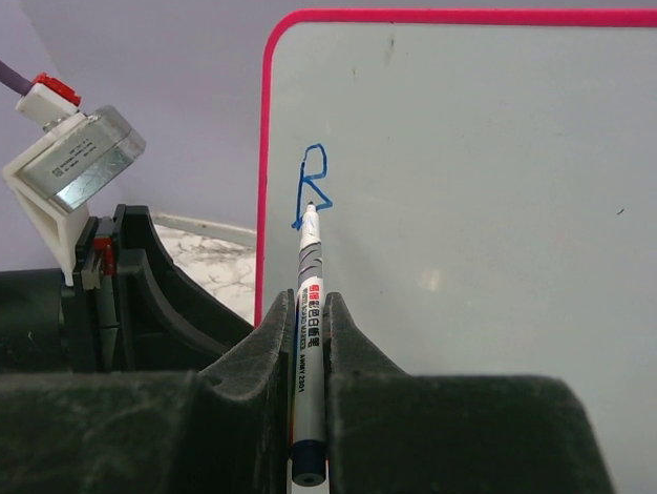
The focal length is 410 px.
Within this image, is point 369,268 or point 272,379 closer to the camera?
point 272,379

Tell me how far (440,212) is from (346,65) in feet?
0.274

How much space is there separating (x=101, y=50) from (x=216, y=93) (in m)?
0.202

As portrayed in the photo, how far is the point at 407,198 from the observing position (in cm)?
19.9

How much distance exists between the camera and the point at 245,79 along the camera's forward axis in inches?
20.87

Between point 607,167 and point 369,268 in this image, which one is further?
point 369,268

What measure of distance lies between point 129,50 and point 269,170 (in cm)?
48.4

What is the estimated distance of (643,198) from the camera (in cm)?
15.1

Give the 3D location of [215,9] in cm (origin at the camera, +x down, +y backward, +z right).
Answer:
(-27.9, -48.3, -13.3)

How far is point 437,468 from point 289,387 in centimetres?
7.4

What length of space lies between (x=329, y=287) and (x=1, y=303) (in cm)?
15.7

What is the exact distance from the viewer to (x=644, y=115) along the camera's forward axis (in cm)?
14.5

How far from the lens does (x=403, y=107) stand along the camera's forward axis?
0.620ft

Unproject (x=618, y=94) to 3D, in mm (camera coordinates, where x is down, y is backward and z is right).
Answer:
(-56, -147, 106)

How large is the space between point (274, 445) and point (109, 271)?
0.144 metres

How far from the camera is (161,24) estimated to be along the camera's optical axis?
52.9 centimetres

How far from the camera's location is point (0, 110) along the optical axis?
0.611 metres

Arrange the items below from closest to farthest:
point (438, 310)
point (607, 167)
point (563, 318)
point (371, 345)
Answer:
point (371, 345), point (607, 167), point (563, 318), point (438, 310)

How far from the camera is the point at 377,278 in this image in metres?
0.219

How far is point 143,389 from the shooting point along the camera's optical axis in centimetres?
3.5

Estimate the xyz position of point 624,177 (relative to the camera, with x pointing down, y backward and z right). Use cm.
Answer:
(-2.6, -15.2, 11.2)

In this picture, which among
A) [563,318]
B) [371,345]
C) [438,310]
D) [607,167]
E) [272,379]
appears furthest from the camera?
[438,310]

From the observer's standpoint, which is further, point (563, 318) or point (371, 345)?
point (563, 318)
